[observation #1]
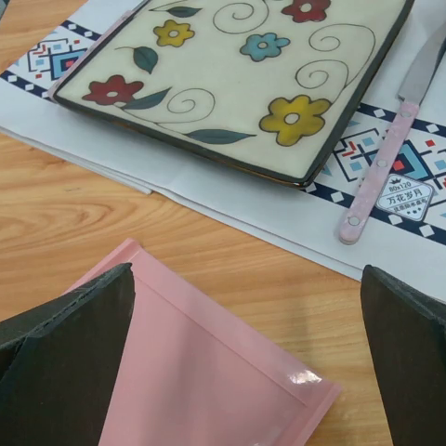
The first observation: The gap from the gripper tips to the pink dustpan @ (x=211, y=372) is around 8 cm.
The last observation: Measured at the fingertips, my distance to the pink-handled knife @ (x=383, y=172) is 13 cm.
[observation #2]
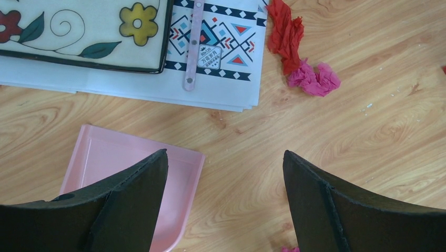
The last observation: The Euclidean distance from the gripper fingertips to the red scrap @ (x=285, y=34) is 20 cm.
